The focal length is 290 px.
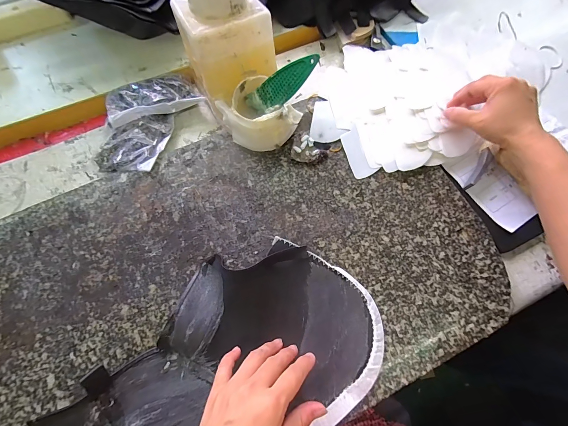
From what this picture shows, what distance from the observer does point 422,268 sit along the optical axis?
0.35 meters

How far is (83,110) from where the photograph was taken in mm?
445

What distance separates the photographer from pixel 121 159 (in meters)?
0.39

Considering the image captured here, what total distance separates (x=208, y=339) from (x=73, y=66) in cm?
47.9

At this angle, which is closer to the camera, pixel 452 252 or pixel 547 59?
pixel 452 252

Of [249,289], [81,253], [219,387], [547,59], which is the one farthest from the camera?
[547,59]

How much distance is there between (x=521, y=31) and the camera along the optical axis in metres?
0.52

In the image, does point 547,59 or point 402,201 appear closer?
point 402,201

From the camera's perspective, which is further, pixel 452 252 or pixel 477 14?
pixel 477 14

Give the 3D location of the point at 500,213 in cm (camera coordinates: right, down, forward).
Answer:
(28.8, 0.0, 38.0)

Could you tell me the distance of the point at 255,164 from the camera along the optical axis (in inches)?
15.56

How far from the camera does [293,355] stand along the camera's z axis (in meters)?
0.29

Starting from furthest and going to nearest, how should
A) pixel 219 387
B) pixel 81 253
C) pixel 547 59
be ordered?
pixel 547 59 → pixel 81 253 → pixel 219 387

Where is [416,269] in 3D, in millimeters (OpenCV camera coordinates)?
(162, 69, 347)

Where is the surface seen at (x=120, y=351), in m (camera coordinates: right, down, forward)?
(-0.180, 0.152, 0.313)

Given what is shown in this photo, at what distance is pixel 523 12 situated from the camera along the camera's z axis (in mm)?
540

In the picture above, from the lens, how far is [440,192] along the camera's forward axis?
1.263ft

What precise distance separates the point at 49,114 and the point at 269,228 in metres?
0.38

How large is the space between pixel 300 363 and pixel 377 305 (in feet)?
0.39

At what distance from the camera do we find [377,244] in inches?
14.10

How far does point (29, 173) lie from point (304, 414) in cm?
47.6

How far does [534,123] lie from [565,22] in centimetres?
41.8

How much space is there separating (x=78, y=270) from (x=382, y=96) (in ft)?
1.55
